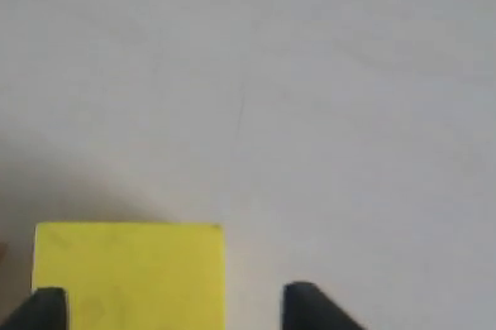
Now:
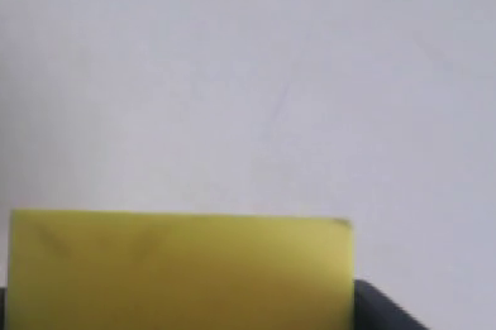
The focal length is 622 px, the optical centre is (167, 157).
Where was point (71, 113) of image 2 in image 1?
[68, 165]
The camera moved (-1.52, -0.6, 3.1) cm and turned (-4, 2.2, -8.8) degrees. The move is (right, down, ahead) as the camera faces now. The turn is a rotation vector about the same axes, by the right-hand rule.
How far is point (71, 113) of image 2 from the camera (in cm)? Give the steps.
In image 1: (68, 165)
Lens distortion: small
Corrected for the turn = (68, 165) rotated by (4, -2.2, 8.8) degrees = (46, 104)
Shift in x = 46 − 71 = -25 px
Pixels from centre = 46 − 167 = -121 px
Depth = (focal length × move right − pixels from centre × move ahead) / shift = (622 × (-1.52) − (-121) × 3.1) / (-25) = (-945.44 − (-375.1)) / (-25) = -570.34 / (-25) = 22.8 cm
